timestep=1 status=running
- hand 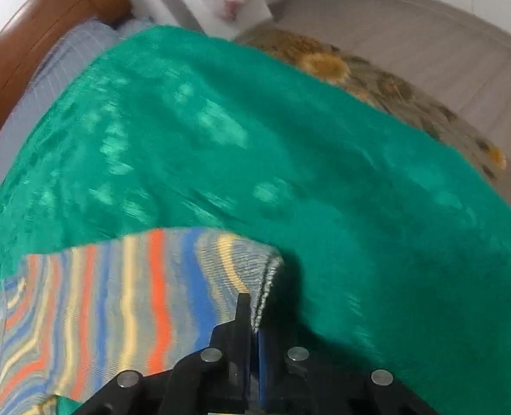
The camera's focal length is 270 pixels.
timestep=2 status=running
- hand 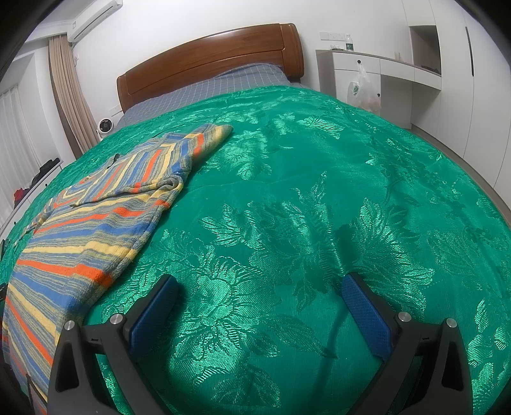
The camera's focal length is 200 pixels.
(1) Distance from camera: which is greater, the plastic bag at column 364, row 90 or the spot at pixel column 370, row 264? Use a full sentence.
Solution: Depth comparison of the plastic bag at column 364, row 90 and the spot at pixel column 370, row 264: the farther is the plastic bag at column 364, row 90.
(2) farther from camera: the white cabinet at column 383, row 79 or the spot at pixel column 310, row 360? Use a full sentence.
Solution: Depth comparison of the white cabinet at column 383, row 79 and the spot at pixel column 310, row 360: the farther is the white cabinet at column 383, row 79.
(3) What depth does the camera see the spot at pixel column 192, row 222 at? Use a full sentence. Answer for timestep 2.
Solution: The spot at pixel column 192, row 222 has a depth from the camera of 14.1 cm.
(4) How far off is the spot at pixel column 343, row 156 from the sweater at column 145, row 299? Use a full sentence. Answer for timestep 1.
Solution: The sweater at column 145, row 299 and the spot at pixel column 343, row 156 are 15.1 cm apart.
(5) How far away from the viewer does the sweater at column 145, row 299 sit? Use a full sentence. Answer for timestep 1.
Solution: The depth of the sweater at column 145, row 299 is 15.3 cm.
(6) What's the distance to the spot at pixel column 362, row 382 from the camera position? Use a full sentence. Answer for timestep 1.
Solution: From the lens, the spot at pixel column 362, row 382 is about 5.9 cm away.
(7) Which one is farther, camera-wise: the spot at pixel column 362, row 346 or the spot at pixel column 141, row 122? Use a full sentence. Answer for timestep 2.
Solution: From the camera's viewpoint, the farther of the spot at pixel column 362, row 346 and the spot at pixel column 141, row 122 is the spot at pixel column 141, row 122.
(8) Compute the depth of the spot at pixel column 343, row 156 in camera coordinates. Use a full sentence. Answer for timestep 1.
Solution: The scene depth at the spot at pixel column 343, row 156 is 15.5 cm.
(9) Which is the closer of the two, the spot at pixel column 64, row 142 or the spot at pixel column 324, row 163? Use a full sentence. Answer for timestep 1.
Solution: Comparing how far the spot at pixel column 64, row 142 and the spot at pixel column 324, row 163 are from the camera, the nearer is the spot at pixel column 324, row 163.
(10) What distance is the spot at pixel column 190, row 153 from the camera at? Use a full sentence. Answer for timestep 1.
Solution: The spot at pixel column 190, row 153 has a depth from the camera of 19.6 cm.
